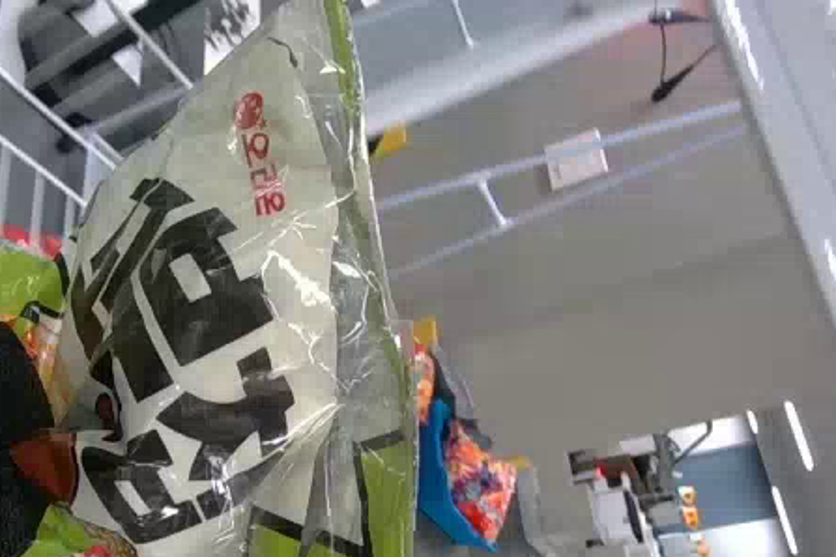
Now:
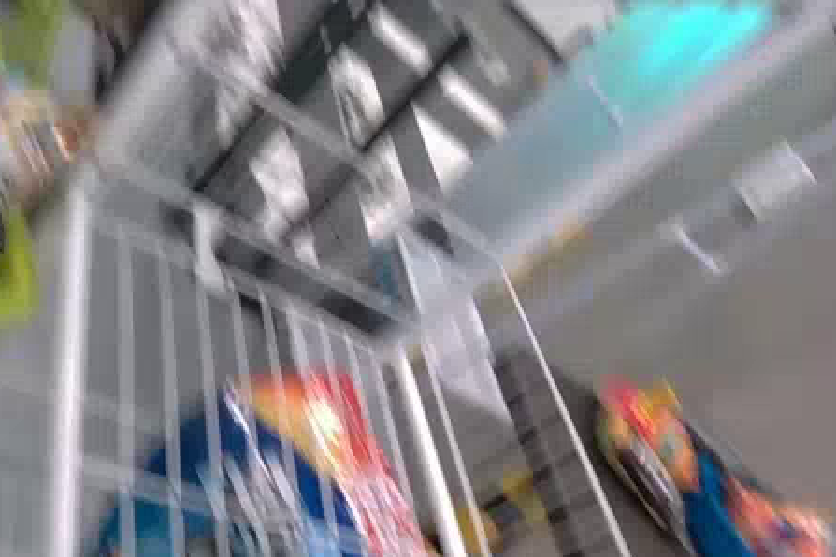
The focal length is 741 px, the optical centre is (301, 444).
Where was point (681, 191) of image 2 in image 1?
[501, 139]
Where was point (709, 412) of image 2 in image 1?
[460, 355]
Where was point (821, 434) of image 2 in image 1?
[542, 399]
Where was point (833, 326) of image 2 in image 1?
[578, 308]
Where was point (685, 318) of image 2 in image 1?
[466, 263]
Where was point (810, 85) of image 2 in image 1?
[632, 79]
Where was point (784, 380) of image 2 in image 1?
[528, 344]
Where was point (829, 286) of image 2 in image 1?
[586, 272]
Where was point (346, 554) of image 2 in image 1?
out of view
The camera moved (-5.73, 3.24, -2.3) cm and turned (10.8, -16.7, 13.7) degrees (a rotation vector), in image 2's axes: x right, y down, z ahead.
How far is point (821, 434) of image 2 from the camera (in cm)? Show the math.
Match in image 1: (542, 399)
Lens distortion: small
Corrected for the turn = (542, 399) rotated by (-10.8, 16.7, -13.7) degrees = (808, 449)
Disparity in y = 449 - 434 = 15 px
Pixels from centre = 449 - 444 = 5 px
Depth = (focal length * move down - pixels from centre * move ahead) / disparity = (741 * 3.24 - 5 * (-2.3)) / 15 = (2400.84 - (-11.5)) / 15 = 2412.34 / 15 = 160.8 cm
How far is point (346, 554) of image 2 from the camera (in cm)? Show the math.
Match in image 1: out of view, so can't triangulate
Depth ~ 42.0 cm
